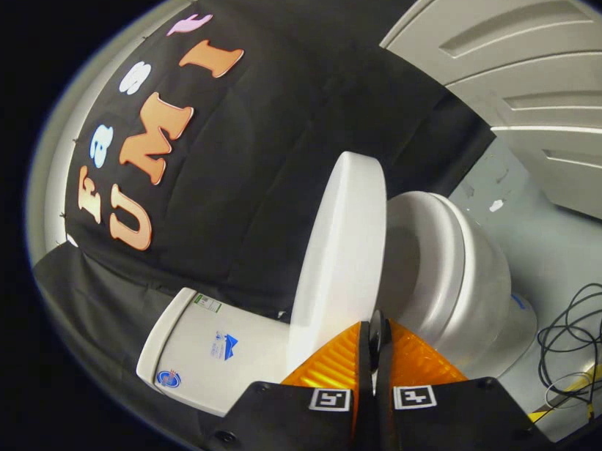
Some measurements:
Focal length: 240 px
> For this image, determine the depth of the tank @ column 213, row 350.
41.9 centimetres
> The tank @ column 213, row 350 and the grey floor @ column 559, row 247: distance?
81.7 centimetres
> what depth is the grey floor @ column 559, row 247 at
30.2 centimetres
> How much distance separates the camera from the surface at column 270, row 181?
96.1 centimetres
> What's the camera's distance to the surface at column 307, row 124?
85.5 centimetres
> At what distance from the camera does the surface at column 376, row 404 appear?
6.0 centimetres
